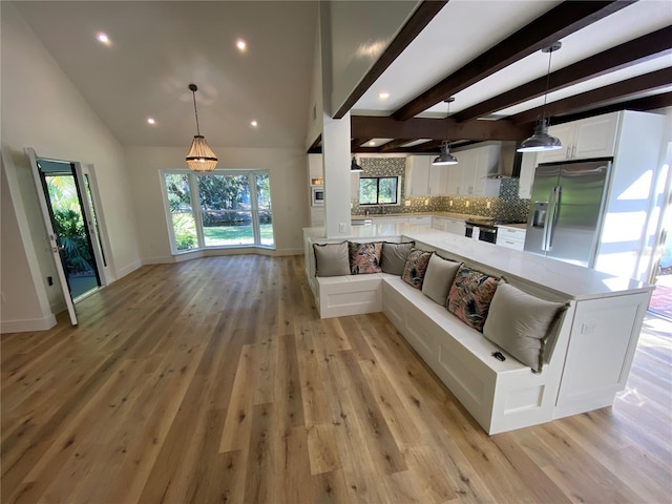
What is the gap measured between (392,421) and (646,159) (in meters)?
4.28

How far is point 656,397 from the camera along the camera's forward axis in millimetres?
2055

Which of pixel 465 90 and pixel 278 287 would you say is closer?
pixel 465 90

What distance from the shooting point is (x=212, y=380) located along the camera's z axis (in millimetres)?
2371

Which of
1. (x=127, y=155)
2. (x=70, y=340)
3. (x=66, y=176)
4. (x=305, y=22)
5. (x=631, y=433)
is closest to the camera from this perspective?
(x=631, y=433)

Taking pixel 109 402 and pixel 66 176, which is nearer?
pixel 109 402

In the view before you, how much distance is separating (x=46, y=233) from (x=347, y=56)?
3997 mm

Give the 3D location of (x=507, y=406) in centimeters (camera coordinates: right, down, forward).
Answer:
(110, 100, 178)

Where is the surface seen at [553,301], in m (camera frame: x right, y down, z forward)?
(1.40, 0.32, 1.78)

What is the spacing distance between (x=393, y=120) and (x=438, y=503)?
418 cm

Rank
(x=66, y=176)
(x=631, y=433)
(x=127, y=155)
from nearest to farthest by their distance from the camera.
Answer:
(x=631, y=433)
(x=66, y=176)
(x=127, y=155)

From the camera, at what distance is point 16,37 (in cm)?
321

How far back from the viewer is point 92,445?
5.84 ft

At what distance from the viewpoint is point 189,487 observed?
1.51 metres

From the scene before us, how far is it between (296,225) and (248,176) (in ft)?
5.38

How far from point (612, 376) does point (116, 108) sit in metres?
7.13

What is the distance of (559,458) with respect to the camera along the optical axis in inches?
64.1

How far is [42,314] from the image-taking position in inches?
129

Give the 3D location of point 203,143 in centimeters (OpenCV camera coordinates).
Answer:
(-205, -168, 427)

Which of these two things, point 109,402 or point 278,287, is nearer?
point 109,402

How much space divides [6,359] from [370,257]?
390cm

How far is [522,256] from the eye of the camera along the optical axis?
8.52ft

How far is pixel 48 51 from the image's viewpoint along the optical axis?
3.71m
